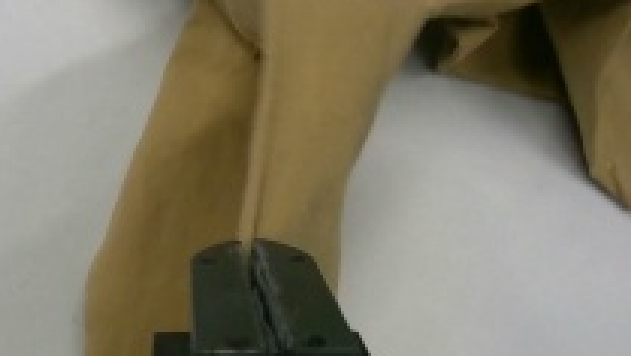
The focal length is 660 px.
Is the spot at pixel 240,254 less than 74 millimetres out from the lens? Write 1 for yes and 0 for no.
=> 0
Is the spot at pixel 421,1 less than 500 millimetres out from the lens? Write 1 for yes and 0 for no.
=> 1
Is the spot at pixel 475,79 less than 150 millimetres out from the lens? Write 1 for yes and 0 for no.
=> 0
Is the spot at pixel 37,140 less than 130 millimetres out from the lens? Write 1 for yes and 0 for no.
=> 0
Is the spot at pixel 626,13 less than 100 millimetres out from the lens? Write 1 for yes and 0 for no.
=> 0
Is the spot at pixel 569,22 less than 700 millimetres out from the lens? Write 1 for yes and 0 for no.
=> 1
